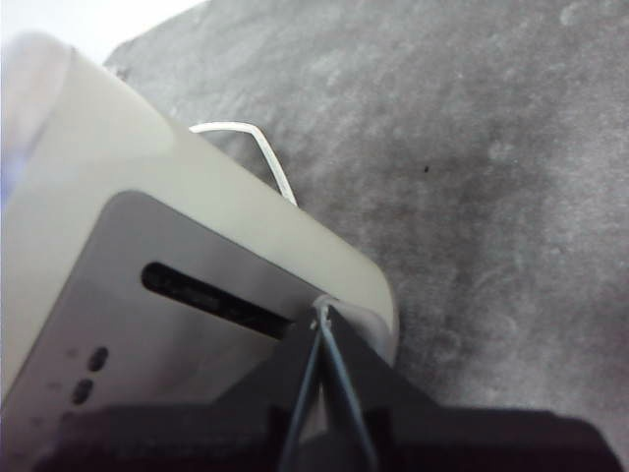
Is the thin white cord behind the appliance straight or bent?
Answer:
It is bent.
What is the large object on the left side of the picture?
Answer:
It looks like a white toaster with a grey panel on its end.
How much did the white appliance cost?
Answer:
The photo can't show what the appliance cost.
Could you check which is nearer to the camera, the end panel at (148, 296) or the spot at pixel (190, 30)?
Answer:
The end panel at (148, 296) is closer to the camera.
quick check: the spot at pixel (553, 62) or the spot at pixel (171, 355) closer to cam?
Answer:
The spot at pixel (171, 355) is closer to the camera.
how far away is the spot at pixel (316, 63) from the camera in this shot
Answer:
I'd say 37.3 cm.
